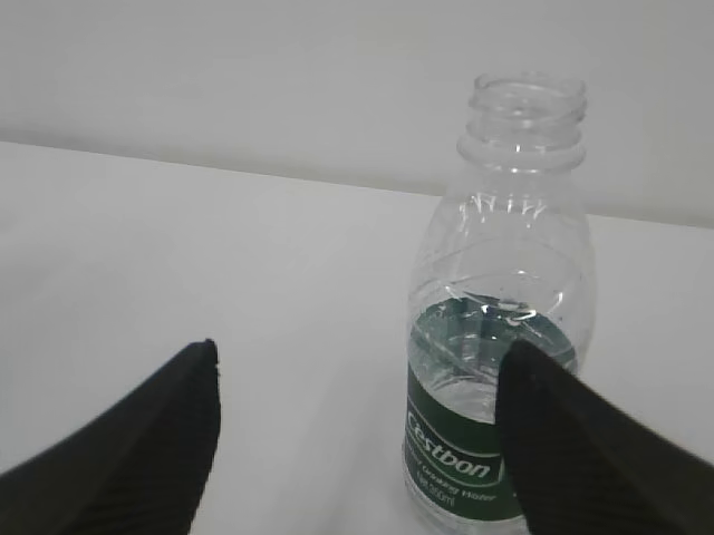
Tell which is farther away: the spot at pixel (68, 56) or the spot at pixel (492, 330).
=> The spot at pixel (68, 56).
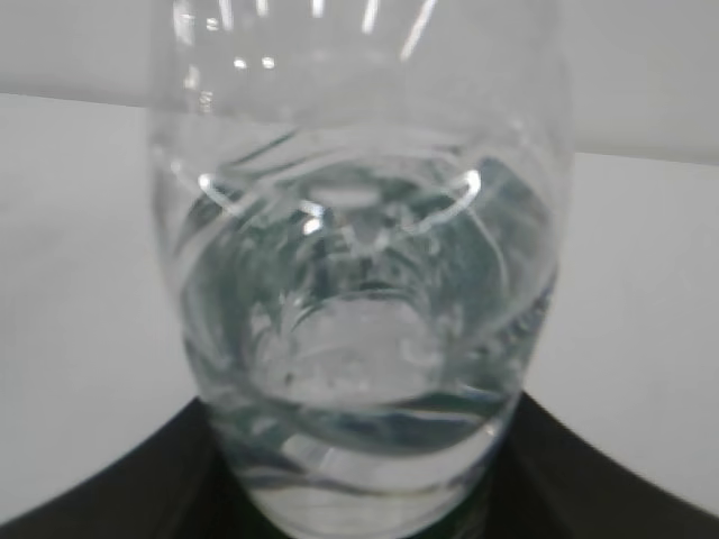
Tell which is farther away: the spot at pixel (205, 89) or the spot at pixel (1, 321).
=> The spot at pixel (205, 89).
